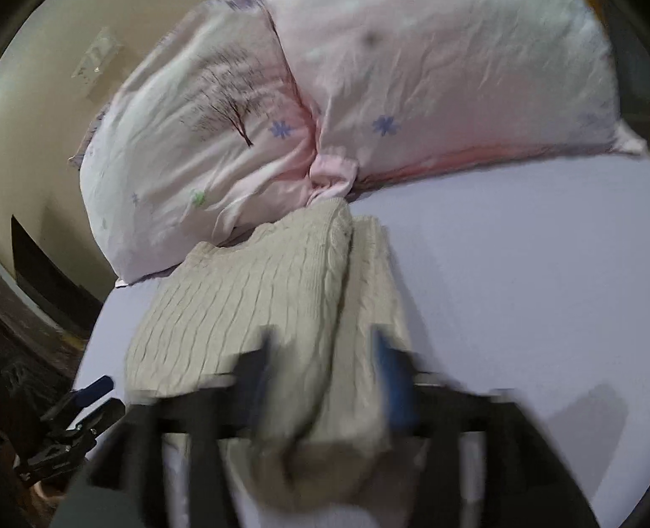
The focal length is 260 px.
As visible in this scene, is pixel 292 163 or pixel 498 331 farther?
pixel 292 163

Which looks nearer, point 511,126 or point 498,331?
point 498,331

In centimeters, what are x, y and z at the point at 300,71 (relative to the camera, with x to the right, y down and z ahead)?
(-2.5, -20.1, 21.4)

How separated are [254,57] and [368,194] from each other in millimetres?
209

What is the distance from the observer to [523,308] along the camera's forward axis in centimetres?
12.4

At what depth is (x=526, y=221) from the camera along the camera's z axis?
16.0 centimetres

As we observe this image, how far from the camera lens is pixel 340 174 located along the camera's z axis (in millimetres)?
268

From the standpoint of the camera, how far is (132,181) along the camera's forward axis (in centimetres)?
27.8

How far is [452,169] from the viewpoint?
0.762 feet

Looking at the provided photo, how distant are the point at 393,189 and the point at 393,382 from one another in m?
0.218

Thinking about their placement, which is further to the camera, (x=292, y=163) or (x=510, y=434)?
(x=292, y=163)

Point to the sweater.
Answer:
(258, 305)

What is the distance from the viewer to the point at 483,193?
20.0 cm

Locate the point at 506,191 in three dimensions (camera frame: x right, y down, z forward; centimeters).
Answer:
(16.7, -6.8, 18.9)

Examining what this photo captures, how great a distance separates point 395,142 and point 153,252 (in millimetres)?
378

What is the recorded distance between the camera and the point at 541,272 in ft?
0.426

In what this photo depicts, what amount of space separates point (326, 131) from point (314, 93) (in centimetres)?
4.4

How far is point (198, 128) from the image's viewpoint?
251 millimetres
